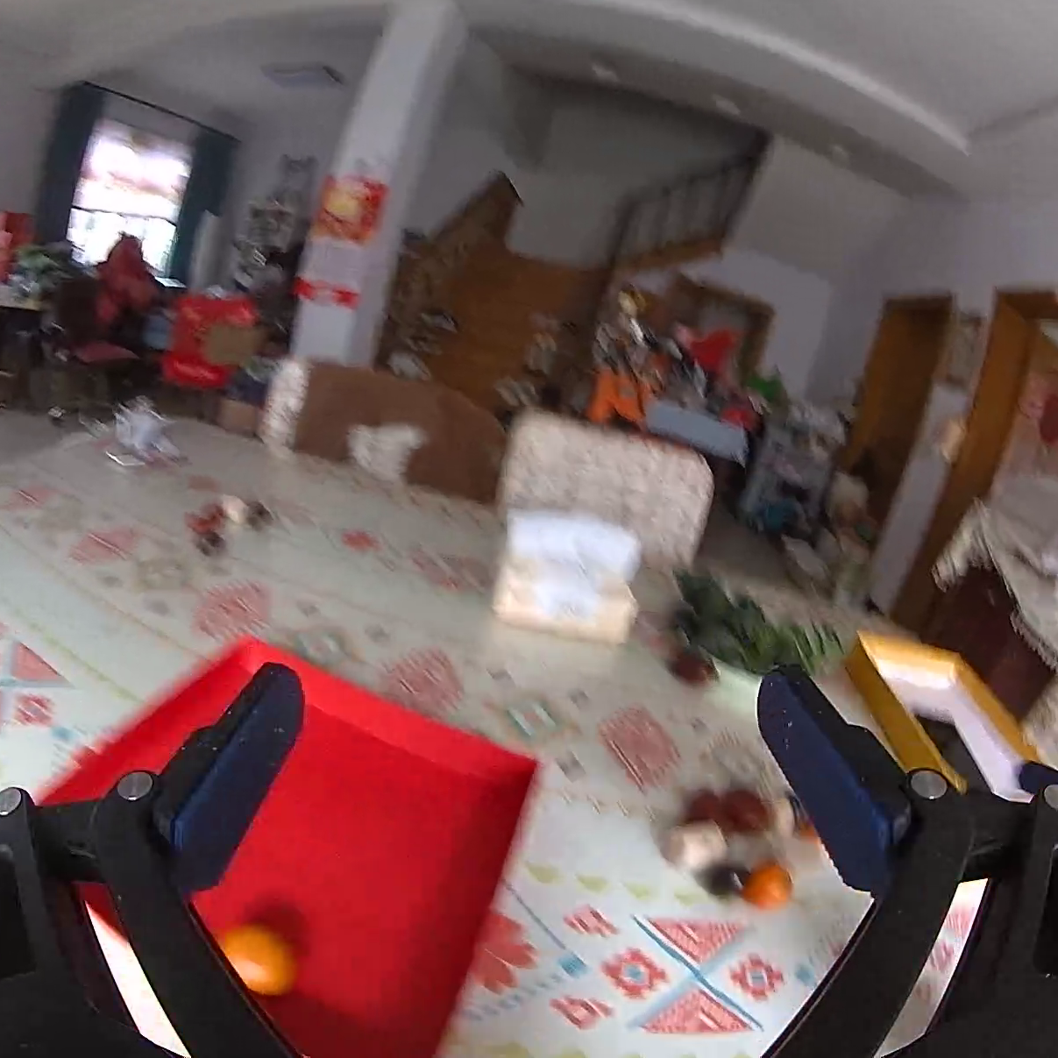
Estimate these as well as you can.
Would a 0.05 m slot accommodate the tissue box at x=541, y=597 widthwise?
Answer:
no
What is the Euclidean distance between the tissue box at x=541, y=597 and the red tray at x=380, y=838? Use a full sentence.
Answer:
A straight line from the tissue box at x=541, y=597 to the red tray at x=380, y=838 would be 0.302 m long.
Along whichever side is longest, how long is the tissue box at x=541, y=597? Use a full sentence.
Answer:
The maximum extent of the tissue box at x=541, y=597 is roughly 0.148 m.
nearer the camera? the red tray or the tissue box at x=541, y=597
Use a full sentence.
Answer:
Between the red tray and the tissue box at x=541, y=597, the lens is nearest to the red tray.
